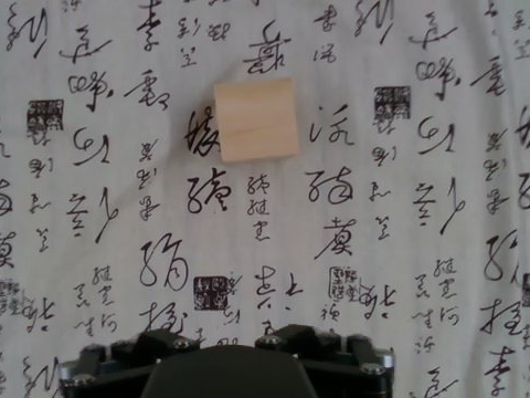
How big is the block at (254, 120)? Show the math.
Physical size ≈ 6.0 cm
Endpoints: (218, 124), (295, 117)
Apparent size = √((295 - 218)² + (124 - 117)²) = 77 px
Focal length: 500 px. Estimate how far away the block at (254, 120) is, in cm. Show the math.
Depth = focal length · physical size / apparent size = 500 · 6.0 / 77 = 39.0 cm
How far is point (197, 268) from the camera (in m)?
0.44
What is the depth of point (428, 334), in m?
0.44
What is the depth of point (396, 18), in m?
0.43
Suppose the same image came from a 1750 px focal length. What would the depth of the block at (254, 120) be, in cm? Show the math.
Depth = focal length · physical size / apparent size = 1750 · 6.0 / 77 = 136.4 cm
